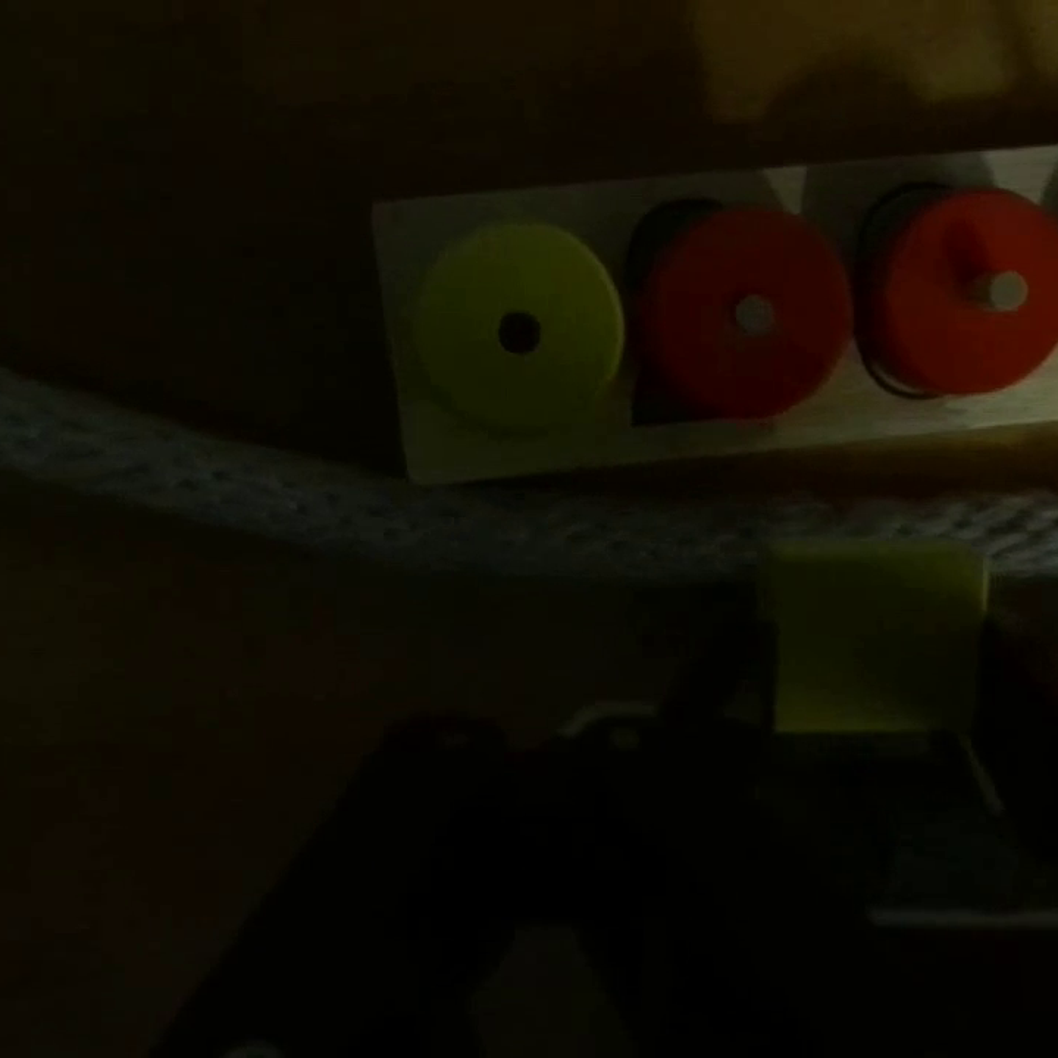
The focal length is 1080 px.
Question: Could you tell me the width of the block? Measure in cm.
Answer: 3.0

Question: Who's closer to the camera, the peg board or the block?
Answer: block

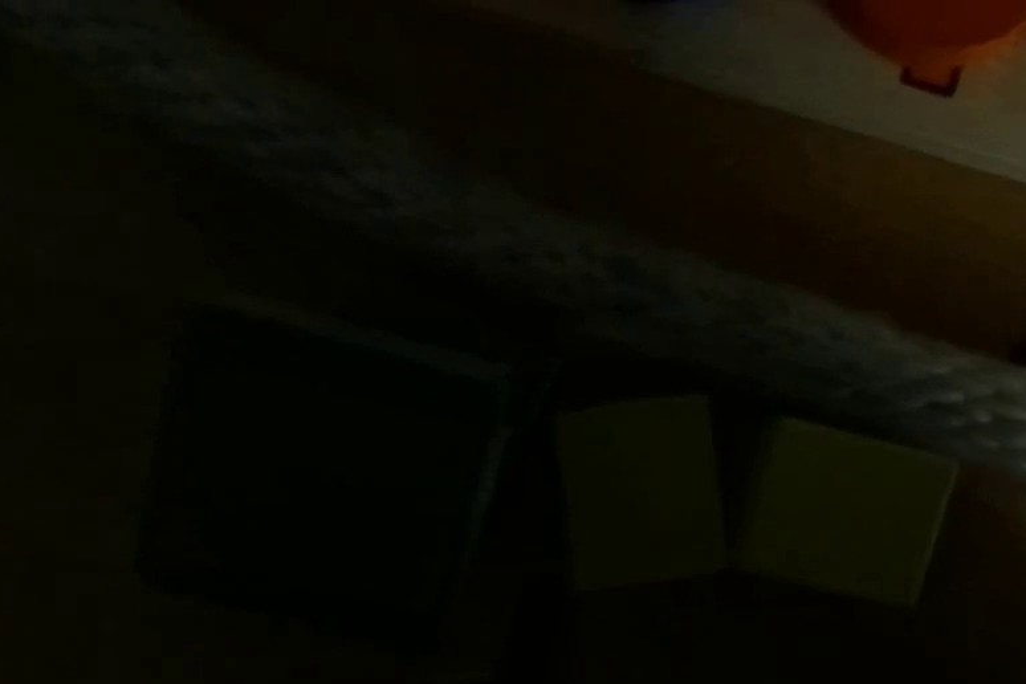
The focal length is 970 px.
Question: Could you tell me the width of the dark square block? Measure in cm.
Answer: 4.1

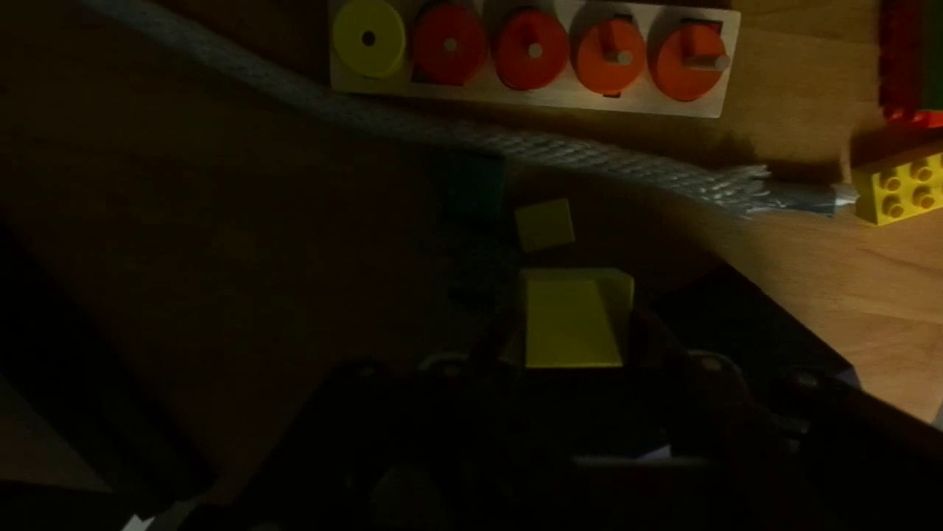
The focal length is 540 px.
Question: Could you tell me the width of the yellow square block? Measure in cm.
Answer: 3.1

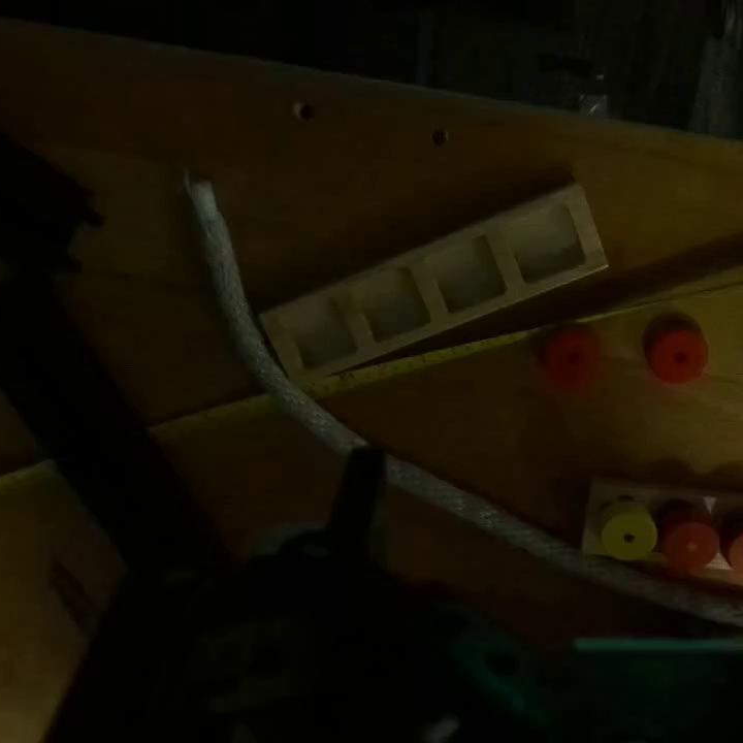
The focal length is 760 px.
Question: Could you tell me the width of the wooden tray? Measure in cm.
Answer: 5.5

